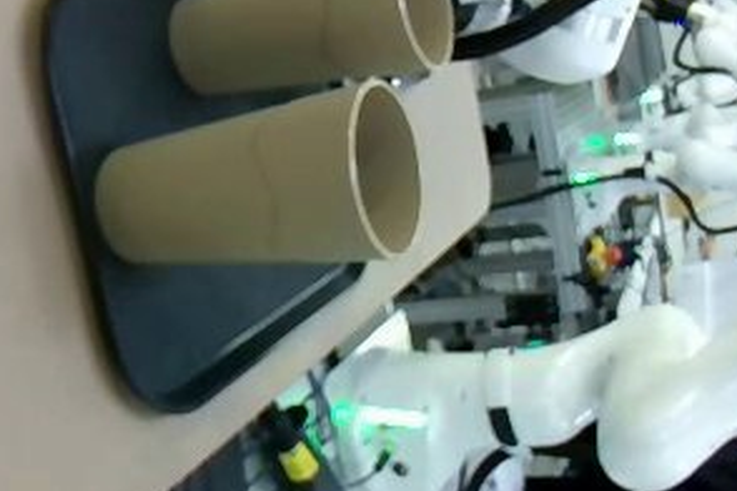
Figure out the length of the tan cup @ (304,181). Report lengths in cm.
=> Looks like 16.9 cm.
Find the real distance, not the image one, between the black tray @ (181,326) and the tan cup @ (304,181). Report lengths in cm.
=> I get 17.0 cm.
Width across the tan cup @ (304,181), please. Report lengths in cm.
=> roughly 7.2 cm
